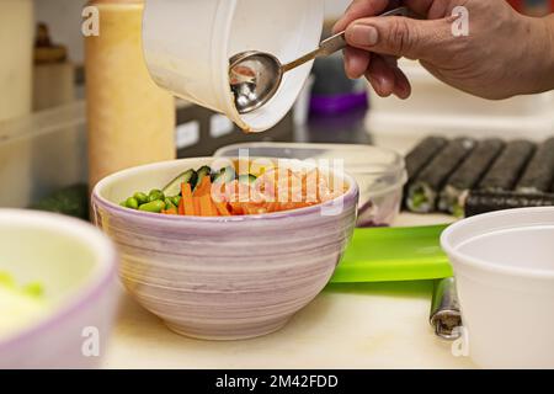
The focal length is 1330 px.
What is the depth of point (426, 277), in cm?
89.9
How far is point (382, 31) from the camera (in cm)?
92.5
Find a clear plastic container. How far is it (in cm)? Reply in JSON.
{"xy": [355, 163], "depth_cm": 110.0}
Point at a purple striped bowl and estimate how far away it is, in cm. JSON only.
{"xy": [220, 256], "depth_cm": 79.9}
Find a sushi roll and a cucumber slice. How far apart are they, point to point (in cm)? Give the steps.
Sushi roll: at (469, 175), depth: about 115.9 cm
Cucumber slice: at (179, 181), depth: about 89.8 cm
Gap across the image: about 23.4 cm
Depth gap = 115.9 - 89.8 = 26.1 cm
Distance = sqrt(gap across the image^2 + depth gap^2) = sqrt(23.4^2 + 26.1^2) = 35.1 cm
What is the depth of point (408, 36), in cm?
92.8
